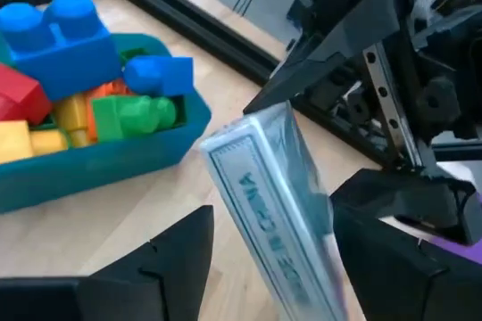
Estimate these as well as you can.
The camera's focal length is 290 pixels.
Question: how far is the small blue plastic brick at (x=62, y=52) in front of gripper along the direction its pointing
In cm, please. Roughly is fine.
Answer: ~11cm

Question: how much left or right till im lined up with the small blue plastic brick at (x=62, y=52)
In cm, please. Roughly is fine.
Answer: Left 13cm

